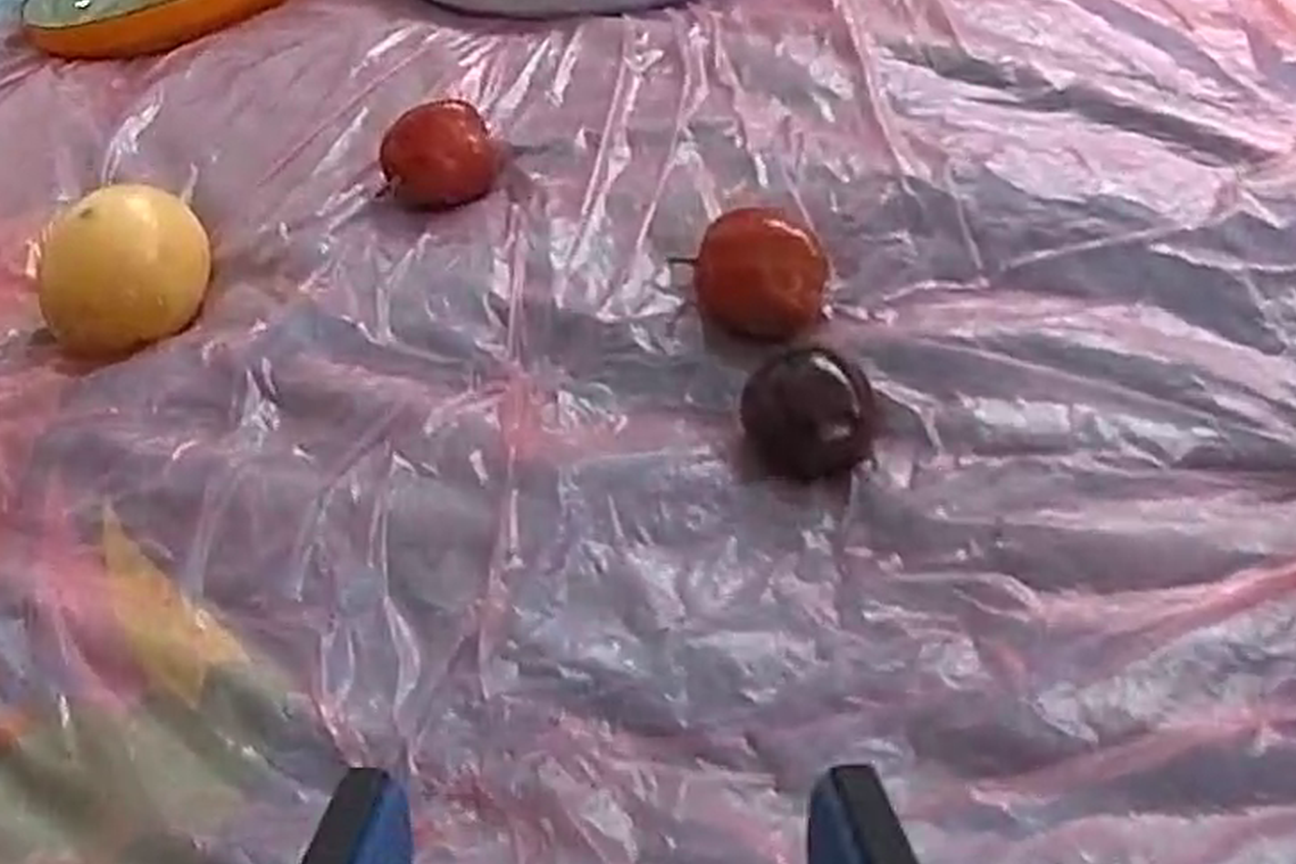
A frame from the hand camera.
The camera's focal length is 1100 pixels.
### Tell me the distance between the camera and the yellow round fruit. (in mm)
279 mm

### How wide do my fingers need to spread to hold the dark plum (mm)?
31 mm

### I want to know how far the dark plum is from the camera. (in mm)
231 mm

